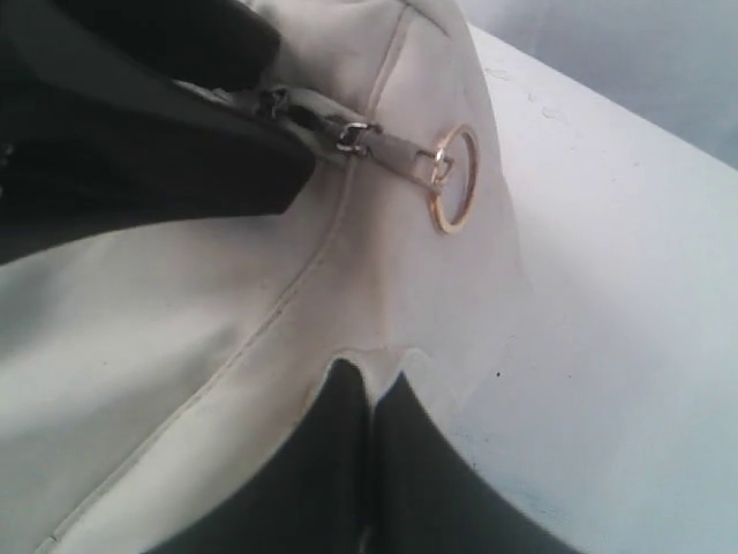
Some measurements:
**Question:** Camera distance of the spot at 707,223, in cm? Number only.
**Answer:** 35.2

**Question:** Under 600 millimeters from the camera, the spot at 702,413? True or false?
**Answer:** True

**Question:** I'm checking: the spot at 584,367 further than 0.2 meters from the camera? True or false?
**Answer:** True

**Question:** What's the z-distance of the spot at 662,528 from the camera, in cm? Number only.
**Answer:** 28.4

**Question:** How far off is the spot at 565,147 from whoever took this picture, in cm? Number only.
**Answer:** 37.9

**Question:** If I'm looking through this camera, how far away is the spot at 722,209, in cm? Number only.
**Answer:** 35.6

